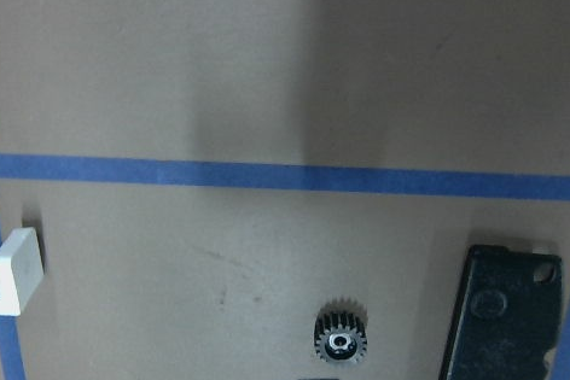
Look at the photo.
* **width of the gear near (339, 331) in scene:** 20 mm
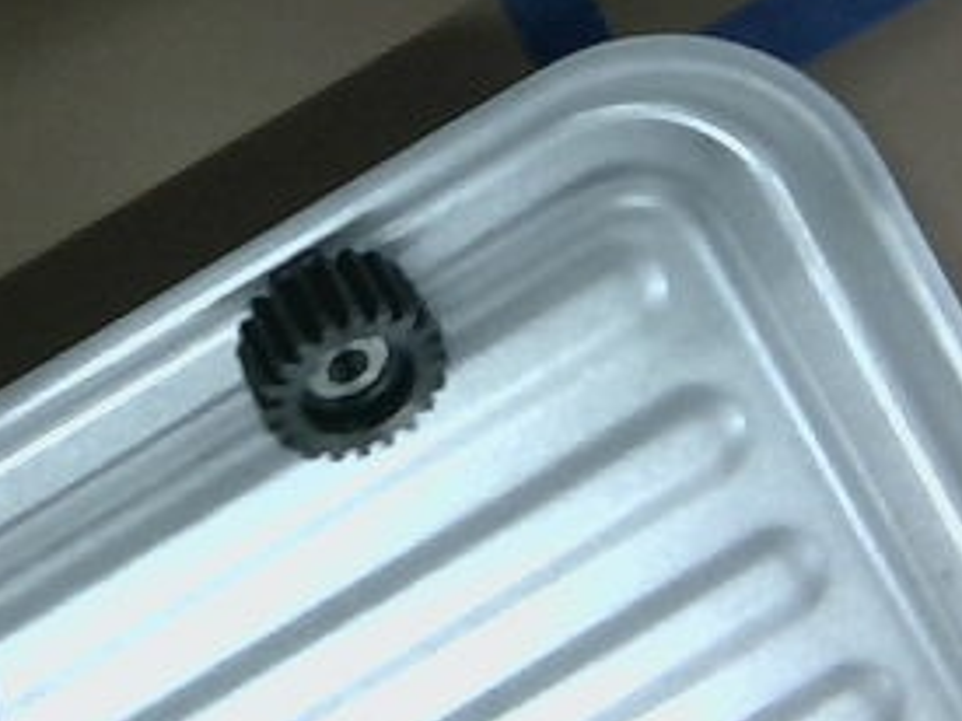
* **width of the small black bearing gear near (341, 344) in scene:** 21 mm
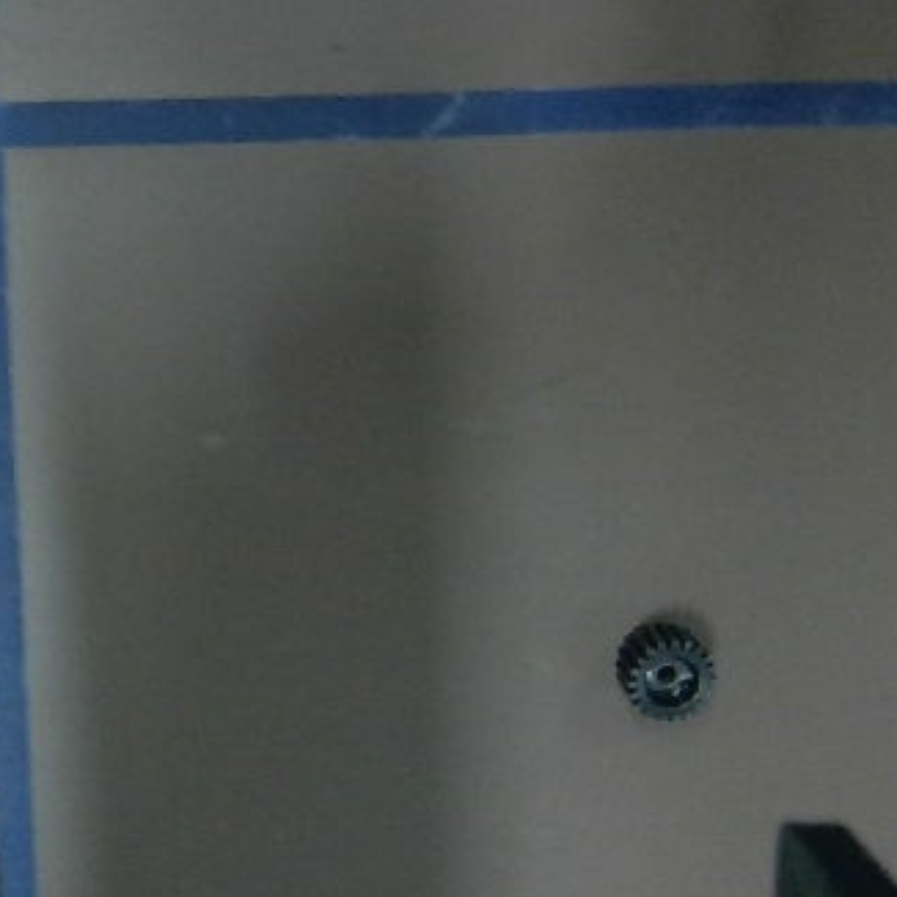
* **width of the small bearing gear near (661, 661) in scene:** 25 mm
